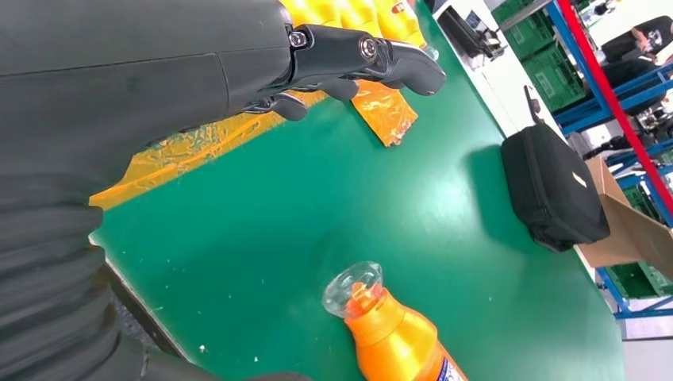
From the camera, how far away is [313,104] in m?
0.451

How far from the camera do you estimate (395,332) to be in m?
0.320

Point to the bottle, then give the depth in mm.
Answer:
(396, 341), 318 mm

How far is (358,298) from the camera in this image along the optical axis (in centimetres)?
32.1
